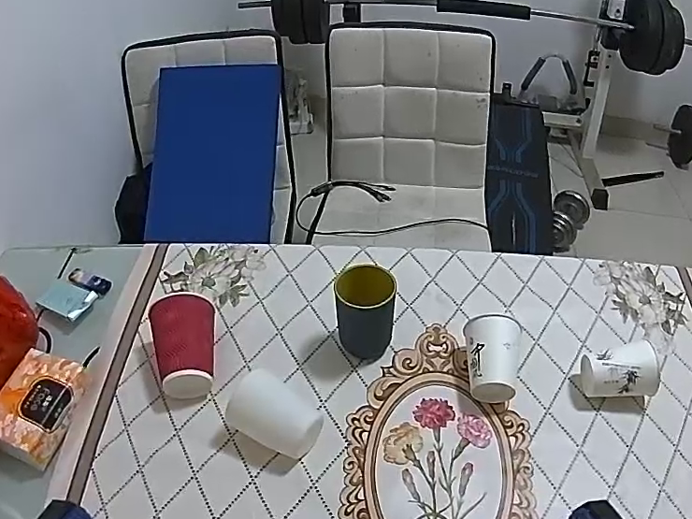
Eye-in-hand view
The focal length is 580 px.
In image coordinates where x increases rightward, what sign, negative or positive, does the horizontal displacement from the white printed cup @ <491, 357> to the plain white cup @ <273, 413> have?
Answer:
negative
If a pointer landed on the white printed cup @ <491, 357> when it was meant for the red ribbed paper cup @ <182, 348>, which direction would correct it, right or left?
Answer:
left
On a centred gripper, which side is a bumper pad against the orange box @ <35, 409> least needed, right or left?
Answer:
right
